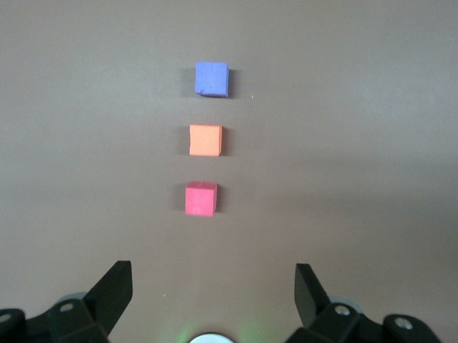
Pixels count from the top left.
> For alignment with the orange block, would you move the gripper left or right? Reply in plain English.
Left, no doubt.
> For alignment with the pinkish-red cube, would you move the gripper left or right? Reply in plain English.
Left, no doubt.
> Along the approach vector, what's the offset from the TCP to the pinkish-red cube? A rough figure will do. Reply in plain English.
It's 416 millimeters.
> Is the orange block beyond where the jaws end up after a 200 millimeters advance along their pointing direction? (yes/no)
Yes
